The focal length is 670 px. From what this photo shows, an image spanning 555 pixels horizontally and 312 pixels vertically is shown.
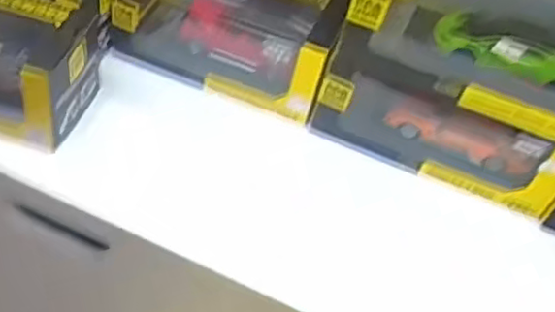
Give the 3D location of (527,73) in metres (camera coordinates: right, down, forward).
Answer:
(0.229, -0.078, 0.684)

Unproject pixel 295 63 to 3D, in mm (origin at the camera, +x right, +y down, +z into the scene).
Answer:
(16, -96, 710)

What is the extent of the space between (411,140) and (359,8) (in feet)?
0.538

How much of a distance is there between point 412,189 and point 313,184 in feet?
0.343

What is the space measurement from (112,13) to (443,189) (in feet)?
1.341

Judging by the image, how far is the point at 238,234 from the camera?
80.6cm

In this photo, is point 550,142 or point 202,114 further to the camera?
point 202,114

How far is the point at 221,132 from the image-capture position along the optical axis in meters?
0.781

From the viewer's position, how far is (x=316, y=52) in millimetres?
695

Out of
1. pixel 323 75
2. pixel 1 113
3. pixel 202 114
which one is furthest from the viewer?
pixel 202 114

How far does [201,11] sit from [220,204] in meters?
0.230

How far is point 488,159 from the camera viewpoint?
74.4cm

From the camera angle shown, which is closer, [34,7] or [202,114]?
[34,7]

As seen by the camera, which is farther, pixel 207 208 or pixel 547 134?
pixel 207 208

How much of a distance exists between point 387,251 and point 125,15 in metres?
0.398

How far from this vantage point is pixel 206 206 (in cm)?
80.5

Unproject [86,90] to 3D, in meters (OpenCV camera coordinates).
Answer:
(-0.204, -0.071, 0.700)

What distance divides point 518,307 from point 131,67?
19.75 inches

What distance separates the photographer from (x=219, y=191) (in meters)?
0.797

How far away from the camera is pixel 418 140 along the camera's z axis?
0.731 metres

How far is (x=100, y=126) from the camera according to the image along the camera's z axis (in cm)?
77.9

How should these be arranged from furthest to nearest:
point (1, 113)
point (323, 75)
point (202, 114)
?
point (202, 114) → point (323, 75) → point (1, 113)

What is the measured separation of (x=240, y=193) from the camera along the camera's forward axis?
79.5 cm
